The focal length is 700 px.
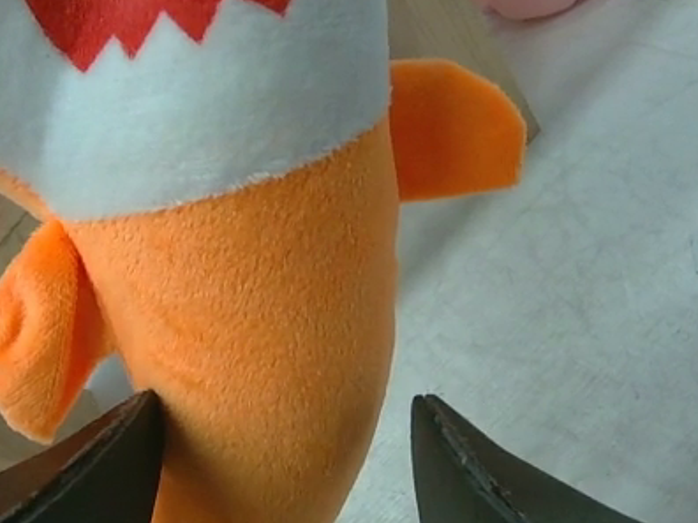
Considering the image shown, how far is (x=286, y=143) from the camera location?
118 millimetres

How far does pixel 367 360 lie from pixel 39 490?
0.07m

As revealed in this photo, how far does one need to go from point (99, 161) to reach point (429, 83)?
7.2cm

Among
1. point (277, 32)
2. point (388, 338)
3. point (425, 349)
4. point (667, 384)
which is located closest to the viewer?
point (277, 32)

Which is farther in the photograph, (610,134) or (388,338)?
(610,134)

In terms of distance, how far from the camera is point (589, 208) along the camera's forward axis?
1.352 feet

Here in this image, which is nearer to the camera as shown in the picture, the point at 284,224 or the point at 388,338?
the point at 284,224

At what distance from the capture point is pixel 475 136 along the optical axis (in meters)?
0.16

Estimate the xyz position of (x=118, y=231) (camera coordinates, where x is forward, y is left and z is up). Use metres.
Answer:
(0.126, 0.042, 0.005)

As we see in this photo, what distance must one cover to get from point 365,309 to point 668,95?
360 millimetres

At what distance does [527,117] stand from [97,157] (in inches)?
15.02

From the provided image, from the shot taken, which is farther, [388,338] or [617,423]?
[617,423]

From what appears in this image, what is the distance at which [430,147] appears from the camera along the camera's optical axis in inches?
6.19

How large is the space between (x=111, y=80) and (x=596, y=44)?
43.3 centimetres

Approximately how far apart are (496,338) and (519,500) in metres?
0.32

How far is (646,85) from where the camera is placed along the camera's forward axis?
1.443 feet

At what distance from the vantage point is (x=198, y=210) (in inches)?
4.77

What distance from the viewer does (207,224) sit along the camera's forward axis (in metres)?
0.12

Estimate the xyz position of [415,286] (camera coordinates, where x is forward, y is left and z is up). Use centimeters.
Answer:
(45.5, -4.3, -1.7)

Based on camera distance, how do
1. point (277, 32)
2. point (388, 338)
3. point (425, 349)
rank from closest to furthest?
point (277, 32)
point (388, 338)
point (425, 349)

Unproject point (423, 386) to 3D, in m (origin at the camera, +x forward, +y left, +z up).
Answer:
(0.407, -0.044, -0.074)

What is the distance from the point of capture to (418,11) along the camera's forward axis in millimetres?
420

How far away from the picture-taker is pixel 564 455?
1.109 feet
